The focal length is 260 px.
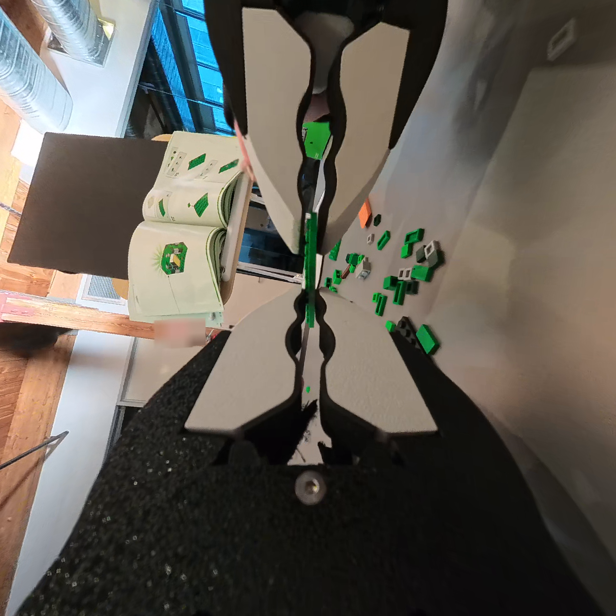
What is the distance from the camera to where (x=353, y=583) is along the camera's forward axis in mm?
39

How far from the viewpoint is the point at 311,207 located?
310.3 centimetres

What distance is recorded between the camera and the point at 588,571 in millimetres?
66

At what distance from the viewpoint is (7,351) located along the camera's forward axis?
112.25 inches

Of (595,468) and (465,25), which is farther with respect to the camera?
(465,25)

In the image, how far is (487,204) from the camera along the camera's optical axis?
0.386 feet

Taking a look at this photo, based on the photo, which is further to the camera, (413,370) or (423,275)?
(423,275)

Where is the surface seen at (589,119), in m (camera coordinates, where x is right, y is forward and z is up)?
(0.091, 0.083, 0.061)

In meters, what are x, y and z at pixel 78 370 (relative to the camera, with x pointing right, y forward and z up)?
(-2.964, 3.342, -0.811)

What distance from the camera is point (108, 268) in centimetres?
49.0

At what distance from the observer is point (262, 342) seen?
90 millimetres

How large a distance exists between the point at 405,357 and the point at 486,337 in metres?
0.047

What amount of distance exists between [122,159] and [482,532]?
705mm

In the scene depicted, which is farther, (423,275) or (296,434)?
(296,434)

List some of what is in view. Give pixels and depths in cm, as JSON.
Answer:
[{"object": "green plate", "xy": [310, 263], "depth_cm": 11.2}, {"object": "worktop", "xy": [500, 233], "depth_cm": 10.9}, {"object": "loose bricks", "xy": [403, 280], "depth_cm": 17.2}]

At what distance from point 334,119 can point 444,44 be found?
13.7 cm

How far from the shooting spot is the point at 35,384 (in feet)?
10.329

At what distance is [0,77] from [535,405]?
3.311 m
